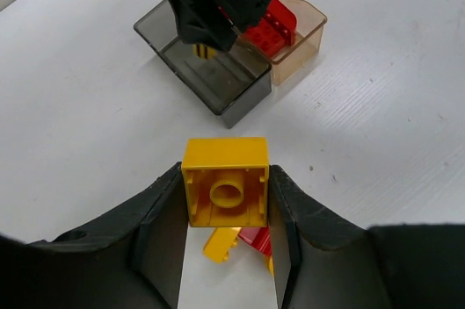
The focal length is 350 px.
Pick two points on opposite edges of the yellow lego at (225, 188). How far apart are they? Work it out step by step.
Actual size ≈ 3.6 cm
Edges: (225, 139), (225, 226)
Size in pixels = 226 - 139 = 87 px
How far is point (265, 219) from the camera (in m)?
0.14
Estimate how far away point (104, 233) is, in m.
0.08
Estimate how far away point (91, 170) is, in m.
0.42
